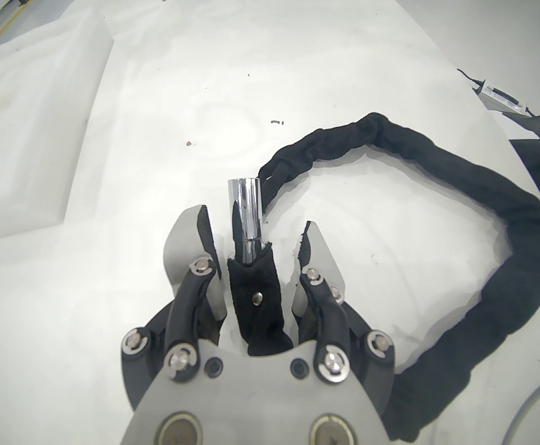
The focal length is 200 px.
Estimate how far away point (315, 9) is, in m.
0.26
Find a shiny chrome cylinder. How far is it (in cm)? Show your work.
Pixel: (245, 211)
Endpoints: (243, 178), (251, 263)
Size in the image = sqrt((251 - 243)^2 + (263 - 178)^2) = 85 px
True size: about 4.7 cm
Depth = focal length * true size / size in the image = 200 * 4.7 / 85 = 11.1 cm
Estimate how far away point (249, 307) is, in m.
0.11
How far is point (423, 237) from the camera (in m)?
0.13
